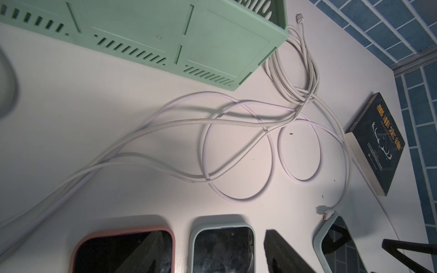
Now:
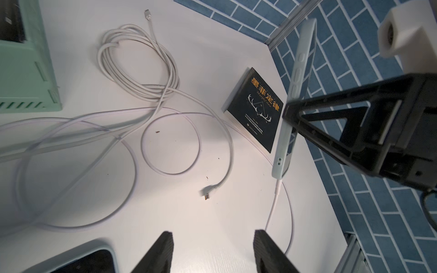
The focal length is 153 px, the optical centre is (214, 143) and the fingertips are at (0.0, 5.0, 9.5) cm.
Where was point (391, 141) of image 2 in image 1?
out of view
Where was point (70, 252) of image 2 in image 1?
[224, 217]
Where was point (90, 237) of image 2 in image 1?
[236, 210]
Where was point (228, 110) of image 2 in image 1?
[353, 133]
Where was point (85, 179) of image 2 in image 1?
[240, 157]
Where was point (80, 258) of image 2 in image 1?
[235, 227]
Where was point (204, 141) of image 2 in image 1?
[325, 157]
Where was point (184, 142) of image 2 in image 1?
[309, 151]
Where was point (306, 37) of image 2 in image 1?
out of view
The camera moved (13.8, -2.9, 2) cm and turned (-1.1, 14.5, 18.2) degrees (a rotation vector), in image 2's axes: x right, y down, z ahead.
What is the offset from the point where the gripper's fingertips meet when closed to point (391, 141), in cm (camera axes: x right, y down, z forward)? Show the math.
In image 1: out of view, so can't triangulate
Estimated depth ≈ 9.5 cm
Right of the camera = (x − centre x) × depth / focal length = (391 − 214) × 9.5 / 153 = 11.0 cm
Down from the camera = (y − centre y) × depth / focal length = (141 − 143) × 9.5 / 153 = -0.1 cm
Offset = (right, down, depth) − fingertips = (11.0, -0.1, 9.5) − (0.0, 5.0, 9.5) = (11.0, -5.1, 0.0) cm
Between the fingers? no
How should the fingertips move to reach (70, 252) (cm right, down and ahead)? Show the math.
In image 1: (224, 217)
Lens distortion: small
With the camera's turn undone = (224, 217) rotated by (1.1, -14.5, -18.2) degrees = (208, 213)
Shift in x = 208 − 70 = 138 px
Pixels from centre = 208 − 214 = -6 px
Depth = (focal length × move right − pixels from centre × move ahead) / shift = (153 × 13.8 − (-6) × 2) / 138 = (2111.4 − (-12)) / 138 = 2123.4 / 138 = 15.4 cm
Right of the camera ≈ -14.6 cm
Down from the camera ≈ 10.3 cm
Offset = (right, down, depth) − fingertips = (-14.6, 10.3, 15.4) − (0.0, 5.0, 9.5) = (-14.6, 5.3, 5.9) cm
Between the fingers? no
